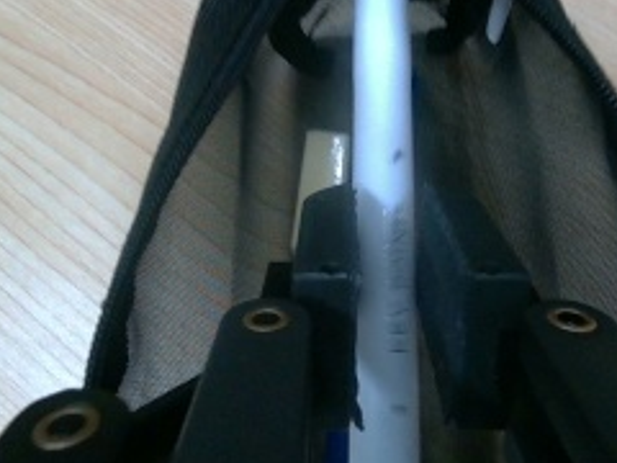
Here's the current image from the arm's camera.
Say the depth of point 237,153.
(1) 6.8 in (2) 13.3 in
1
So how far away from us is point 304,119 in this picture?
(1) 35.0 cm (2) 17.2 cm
2
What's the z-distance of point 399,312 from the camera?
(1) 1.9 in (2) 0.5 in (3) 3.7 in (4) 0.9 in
3
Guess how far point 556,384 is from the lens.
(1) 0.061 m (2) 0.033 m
1
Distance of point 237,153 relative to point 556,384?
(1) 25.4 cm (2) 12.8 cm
2
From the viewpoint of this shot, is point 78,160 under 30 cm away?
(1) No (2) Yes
2
